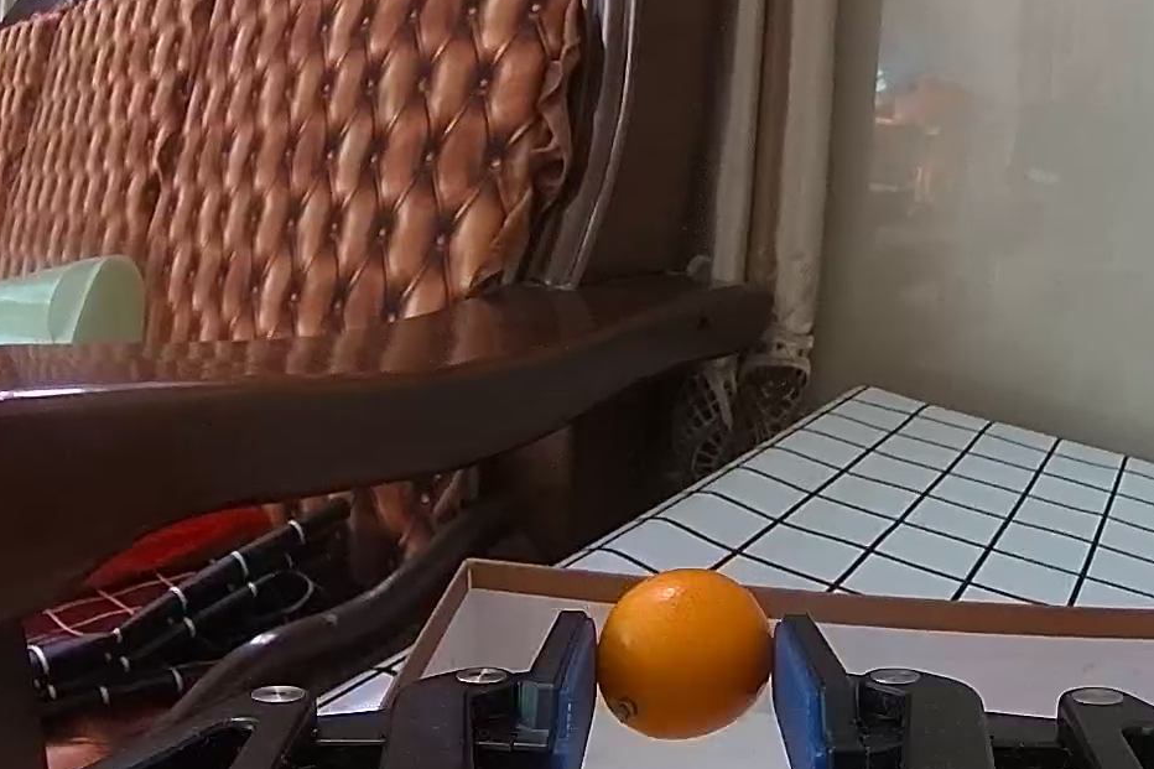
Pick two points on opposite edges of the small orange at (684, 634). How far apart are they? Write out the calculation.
Physical span ≈ 2.7 cm
Opposite edges: (684, 570), (684, 737)
Apparent span = 737 - 570 = 167 px
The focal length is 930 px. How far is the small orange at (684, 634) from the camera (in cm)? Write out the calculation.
Distance from the camera = focal length × physical span / apparent span = 930 × 2.7 / 167 = 15.0 cm
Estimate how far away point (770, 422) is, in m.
0.69
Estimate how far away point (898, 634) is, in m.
0.28
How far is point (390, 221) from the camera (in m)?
0.59
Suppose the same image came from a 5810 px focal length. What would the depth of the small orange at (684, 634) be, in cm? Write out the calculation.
Distance from the camera = focal length × physical span / apparent span = 5810 × 2.7 / 167 = 93.9 cm
